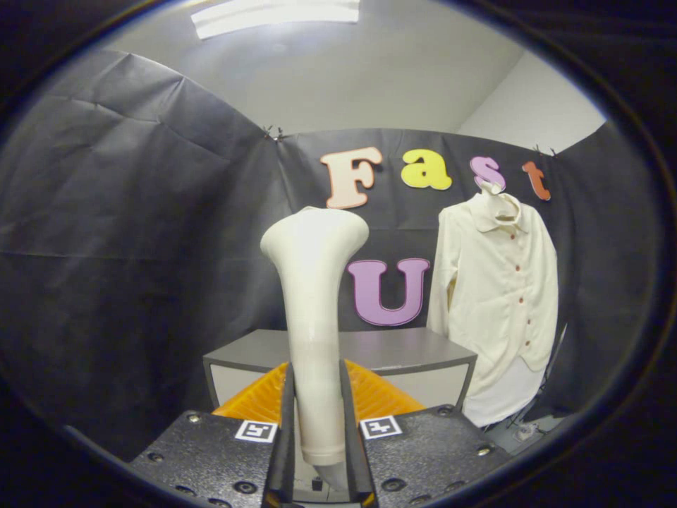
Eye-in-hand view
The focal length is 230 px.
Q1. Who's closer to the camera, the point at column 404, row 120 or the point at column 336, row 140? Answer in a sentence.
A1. That would be the point at column 336, row 140.

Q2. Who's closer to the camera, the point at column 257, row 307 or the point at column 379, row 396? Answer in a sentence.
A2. That would be the point at column 379, row 396.

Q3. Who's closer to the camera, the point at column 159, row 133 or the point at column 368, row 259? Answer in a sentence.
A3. That would be the point at column 159, row 133.

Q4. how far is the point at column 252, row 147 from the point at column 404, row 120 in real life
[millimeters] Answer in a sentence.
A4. They're about 2217mm apart.

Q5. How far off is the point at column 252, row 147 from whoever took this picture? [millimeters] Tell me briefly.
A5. 814mm or so.

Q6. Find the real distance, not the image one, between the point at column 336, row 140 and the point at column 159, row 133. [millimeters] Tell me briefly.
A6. About 830mm apart.

